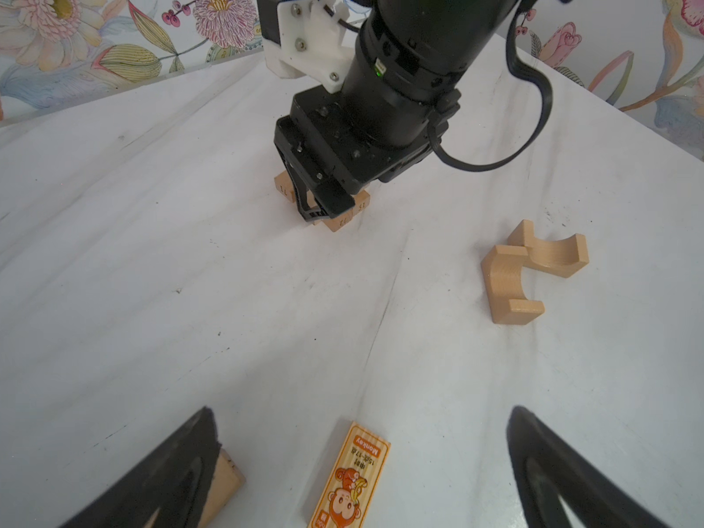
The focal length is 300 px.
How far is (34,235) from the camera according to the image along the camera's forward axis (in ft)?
0.893

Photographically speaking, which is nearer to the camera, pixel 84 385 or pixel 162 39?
pixel 84 385

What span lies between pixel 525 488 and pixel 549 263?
0.244 metres

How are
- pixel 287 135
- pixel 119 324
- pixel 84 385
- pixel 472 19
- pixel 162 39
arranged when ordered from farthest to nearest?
pixel 162 39
pixel 119 324
pixel 84 385
pixel 287 135
pixel 472 19

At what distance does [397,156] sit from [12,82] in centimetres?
46.6

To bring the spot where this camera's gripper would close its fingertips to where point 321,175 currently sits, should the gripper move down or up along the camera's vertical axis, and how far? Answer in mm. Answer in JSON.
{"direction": "up", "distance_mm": 102}

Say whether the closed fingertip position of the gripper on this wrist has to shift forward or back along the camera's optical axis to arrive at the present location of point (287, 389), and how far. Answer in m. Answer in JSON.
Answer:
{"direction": "forward", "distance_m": 0.129}

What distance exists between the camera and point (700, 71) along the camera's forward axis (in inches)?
15.50

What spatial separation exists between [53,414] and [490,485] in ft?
0.981

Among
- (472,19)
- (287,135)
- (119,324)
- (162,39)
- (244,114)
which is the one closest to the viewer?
(472,19)

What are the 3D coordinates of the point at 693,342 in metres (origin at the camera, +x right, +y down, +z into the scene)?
(0.310, 0.066, 0.258)

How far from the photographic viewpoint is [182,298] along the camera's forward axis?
0.252 metres

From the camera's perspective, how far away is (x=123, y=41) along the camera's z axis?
38.1 centimetres

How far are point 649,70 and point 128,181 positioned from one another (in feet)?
2.393

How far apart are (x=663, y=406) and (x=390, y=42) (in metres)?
0.324

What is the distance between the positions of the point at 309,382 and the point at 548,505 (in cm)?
17.2

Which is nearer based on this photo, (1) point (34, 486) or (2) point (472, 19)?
(2) point (472, 19)

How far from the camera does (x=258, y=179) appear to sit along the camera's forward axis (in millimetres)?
317

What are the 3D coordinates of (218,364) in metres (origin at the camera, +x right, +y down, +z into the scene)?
(-0.099, 0.071, 0.229)

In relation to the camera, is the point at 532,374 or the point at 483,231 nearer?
the point at 532,374

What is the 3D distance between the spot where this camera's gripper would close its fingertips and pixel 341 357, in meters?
0.143

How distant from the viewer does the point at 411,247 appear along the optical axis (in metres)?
0.288

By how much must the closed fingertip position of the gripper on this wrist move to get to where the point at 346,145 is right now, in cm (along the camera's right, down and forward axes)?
(-0.6, -11.6, 8.4)

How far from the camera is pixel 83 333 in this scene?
0.772 feet

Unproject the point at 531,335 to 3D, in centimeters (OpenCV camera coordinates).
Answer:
(15.7, 5.8, 25.3)

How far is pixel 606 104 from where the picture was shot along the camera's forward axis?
42.8 centimetres

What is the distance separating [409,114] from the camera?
0.524 feet
